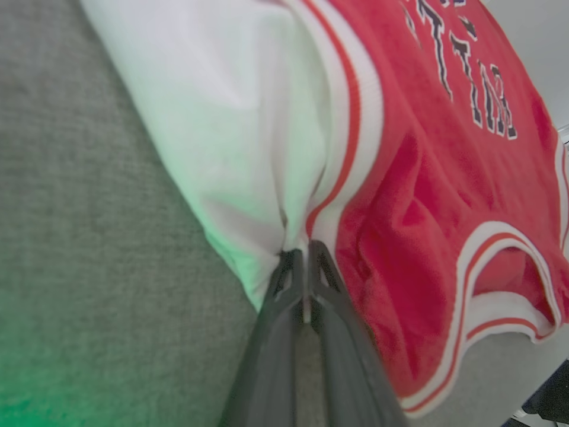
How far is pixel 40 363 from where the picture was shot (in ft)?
0.197

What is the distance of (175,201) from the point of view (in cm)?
7.7

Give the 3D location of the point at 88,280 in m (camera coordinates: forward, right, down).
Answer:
(0.066, -0.042, 0.015)

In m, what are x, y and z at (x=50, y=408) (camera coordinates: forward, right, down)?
(0.060, -0.047, 0.039)

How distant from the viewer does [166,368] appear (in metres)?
0.072

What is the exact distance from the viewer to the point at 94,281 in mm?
66

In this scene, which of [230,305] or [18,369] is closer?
[18,369]

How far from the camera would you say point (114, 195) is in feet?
0.231

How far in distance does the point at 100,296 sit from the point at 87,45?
61mm

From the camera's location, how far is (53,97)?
0.222 feet

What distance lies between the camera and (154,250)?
73mm

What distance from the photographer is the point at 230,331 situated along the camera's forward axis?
0.264 ft

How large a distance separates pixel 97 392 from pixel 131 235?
0.112ft

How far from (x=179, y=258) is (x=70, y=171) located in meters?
0.031
